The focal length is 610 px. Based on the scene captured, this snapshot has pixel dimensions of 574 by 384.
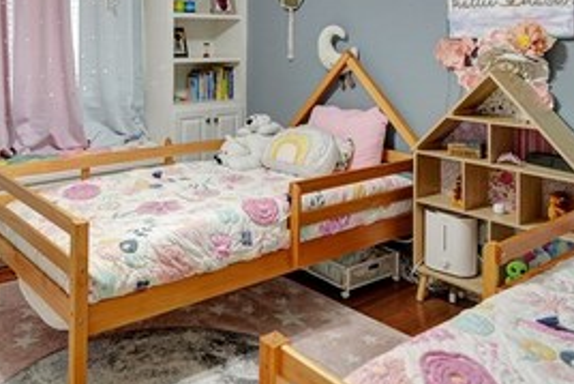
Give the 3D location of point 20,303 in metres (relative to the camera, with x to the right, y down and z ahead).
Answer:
(-1.44, 0.58, 3.27)

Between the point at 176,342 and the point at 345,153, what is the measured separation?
151cm

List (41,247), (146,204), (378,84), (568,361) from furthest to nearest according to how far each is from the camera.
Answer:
(378,84), (146,204), (41,247), (568,361)

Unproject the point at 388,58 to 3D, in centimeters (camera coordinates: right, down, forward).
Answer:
(63, -85, 381)

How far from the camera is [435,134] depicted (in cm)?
338

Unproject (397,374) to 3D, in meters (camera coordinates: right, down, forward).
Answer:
(0.27, 0.45, 1.68)

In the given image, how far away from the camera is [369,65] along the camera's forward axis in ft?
12.9

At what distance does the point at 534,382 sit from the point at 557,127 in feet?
5.56

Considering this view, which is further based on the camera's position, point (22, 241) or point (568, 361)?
point (22, 241)

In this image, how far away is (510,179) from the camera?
3.27 m

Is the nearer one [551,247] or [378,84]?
[551,247]

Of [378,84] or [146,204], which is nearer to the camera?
[146,204]

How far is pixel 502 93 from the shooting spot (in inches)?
126

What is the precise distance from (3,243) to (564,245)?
2778 millimetres

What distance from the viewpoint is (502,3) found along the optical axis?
10.4 ft

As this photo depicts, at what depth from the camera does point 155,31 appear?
4.37 m

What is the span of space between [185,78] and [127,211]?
2.12 meters

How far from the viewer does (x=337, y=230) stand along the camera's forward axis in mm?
3269

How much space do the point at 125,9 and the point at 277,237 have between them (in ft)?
7.46

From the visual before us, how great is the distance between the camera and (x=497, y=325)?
77.5 inches

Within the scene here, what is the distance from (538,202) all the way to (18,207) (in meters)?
2.57

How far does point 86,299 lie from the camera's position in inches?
89.8

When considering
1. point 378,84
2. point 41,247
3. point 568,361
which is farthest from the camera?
point 378,84
